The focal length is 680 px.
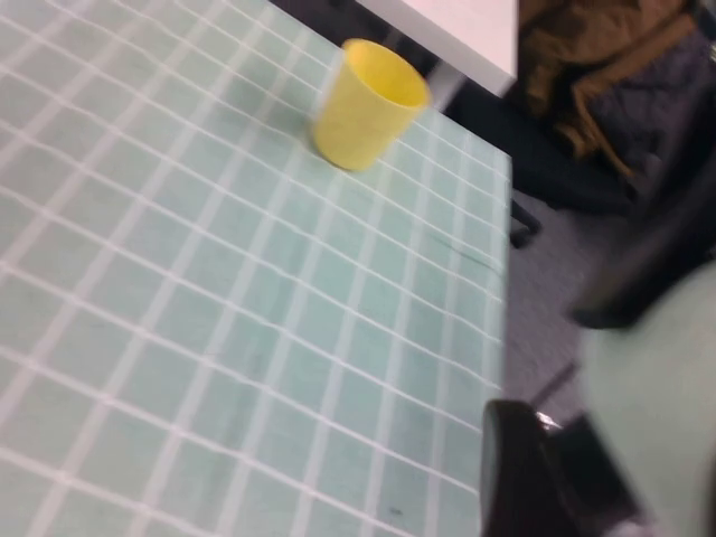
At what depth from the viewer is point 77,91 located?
473 mm

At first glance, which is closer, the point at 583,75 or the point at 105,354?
the point at 105,354

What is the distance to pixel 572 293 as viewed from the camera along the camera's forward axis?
2.02 m

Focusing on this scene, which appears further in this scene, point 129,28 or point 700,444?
point 129,28

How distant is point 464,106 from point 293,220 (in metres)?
1.13

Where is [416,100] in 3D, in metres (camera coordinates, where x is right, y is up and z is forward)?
(0.046, 0.143, 0.558)

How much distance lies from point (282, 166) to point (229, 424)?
23.3cm

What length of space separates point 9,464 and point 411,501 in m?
0.22

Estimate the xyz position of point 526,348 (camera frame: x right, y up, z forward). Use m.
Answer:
(0.423, -0.189, 1.743)

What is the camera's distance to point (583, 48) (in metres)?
1.47

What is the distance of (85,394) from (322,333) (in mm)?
157

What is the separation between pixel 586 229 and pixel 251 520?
84.29 inches

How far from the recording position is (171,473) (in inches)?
13.55

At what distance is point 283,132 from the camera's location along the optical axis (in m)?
0.56

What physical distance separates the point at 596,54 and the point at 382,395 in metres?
1.26

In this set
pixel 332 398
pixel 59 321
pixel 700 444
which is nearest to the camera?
pixel 700 444

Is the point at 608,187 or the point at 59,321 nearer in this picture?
the point at 59,321

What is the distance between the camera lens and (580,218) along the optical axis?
91.76 inches

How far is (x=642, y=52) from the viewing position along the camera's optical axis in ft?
4.88

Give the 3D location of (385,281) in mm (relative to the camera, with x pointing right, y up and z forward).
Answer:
(19, -5, 518)

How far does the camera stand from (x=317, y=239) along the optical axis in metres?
0.51

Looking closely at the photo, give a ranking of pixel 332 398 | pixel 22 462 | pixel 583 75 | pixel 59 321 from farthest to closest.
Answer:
pixel 583 75 → pixel 332 398 → pixel 59 321 → pixel 22 462

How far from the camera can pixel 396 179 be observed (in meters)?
0.61
